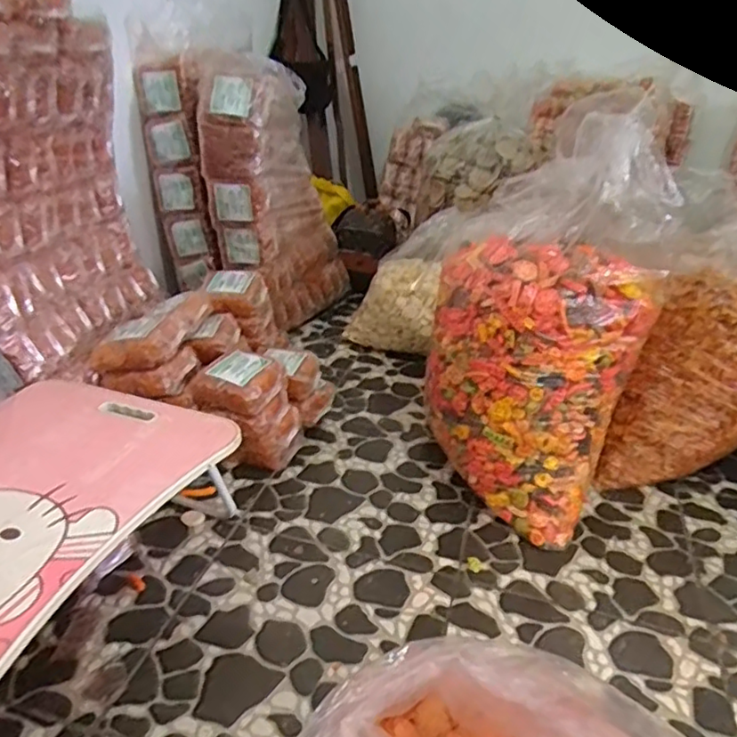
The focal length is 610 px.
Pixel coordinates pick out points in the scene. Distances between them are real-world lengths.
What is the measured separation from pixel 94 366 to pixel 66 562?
49.1 centimetres

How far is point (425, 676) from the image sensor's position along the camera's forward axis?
1.908 ft

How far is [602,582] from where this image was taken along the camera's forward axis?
1.011 metres

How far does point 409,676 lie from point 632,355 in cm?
69.7

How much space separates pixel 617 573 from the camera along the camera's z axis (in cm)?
103.0

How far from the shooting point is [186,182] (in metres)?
1.445

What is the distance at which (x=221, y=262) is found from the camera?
60.42 inches

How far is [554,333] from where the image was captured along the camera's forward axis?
980mm

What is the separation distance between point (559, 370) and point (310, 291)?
853 millimetres

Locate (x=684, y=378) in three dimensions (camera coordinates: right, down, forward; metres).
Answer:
(0.587, 0.019, 1.139)

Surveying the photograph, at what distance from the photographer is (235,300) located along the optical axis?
129.6 centimetres

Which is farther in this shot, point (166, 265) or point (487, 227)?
point (166, 265)

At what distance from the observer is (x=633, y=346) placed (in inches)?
40.99

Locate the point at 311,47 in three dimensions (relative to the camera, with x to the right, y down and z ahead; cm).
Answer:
(-18.8, -104.8, 200.0)

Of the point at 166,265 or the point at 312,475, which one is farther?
the point at 166,265

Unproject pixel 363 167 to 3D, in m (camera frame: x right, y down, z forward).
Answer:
(-0.017, -0.707, 2.157)

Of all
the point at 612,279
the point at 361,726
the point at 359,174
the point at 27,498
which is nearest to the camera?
the point at 361,726

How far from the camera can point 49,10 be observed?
0.876 m

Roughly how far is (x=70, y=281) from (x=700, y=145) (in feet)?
5.523

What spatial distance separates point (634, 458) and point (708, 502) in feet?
0.521

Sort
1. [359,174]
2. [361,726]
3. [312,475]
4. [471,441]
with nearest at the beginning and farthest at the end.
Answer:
[361,726], [471,441], [312,475], [359,174]

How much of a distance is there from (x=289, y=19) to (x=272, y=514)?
1.579 meters
